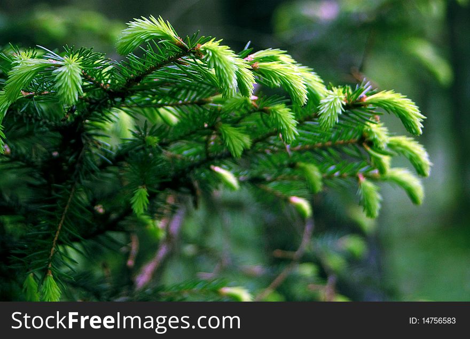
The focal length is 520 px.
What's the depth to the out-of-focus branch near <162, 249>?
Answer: The depth is 0.552 m.
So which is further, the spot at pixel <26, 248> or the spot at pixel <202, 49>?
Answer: The spot at pixel <26, 248> is more distant.
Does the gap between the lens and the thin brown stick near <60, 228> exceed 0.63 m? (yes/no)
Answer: No.
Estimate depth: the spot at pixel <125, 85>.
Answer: The camera is 0.339 m from the spot at pixel <125, 85>.
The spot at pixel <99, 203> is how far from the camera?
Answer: I'd estimate 0.389 m.
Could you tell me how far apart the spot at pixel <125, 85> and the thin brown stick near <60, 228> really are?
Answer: Looks like 0.106 m.
